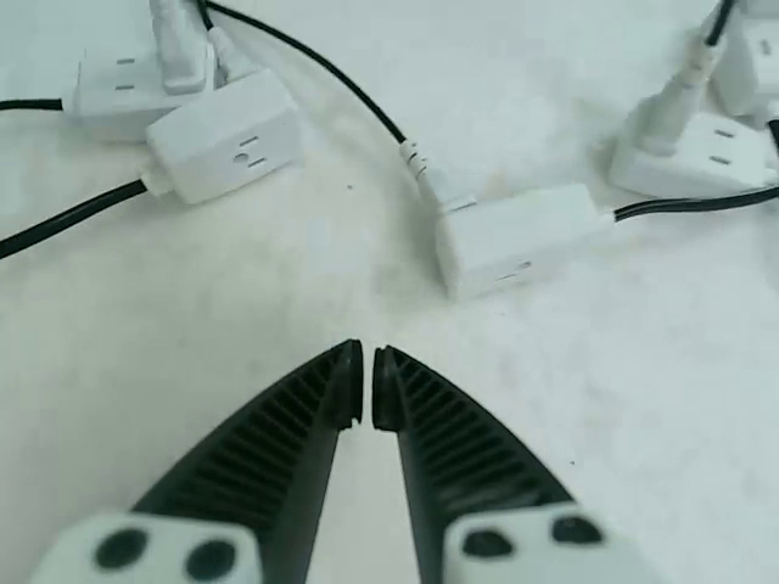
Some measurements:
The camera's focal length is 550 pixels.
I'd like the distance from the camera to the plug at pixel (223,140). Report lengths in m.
0.188
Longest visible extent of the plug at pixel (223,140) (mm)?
51
